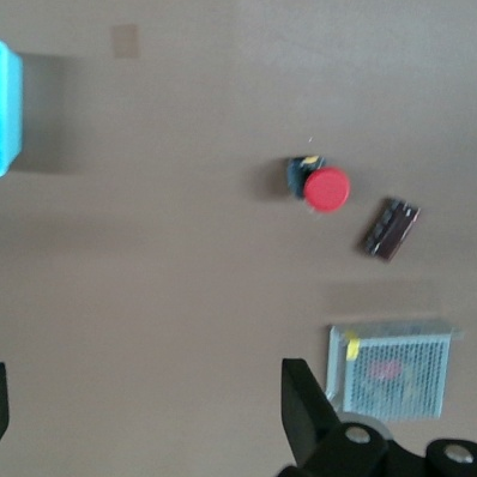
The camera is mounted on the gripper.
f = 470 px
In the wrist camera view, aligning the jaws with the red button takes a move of 13.7 centimeters right and 5.1 centimeters up.
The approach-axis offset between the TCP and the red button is 22.9 centimeters.
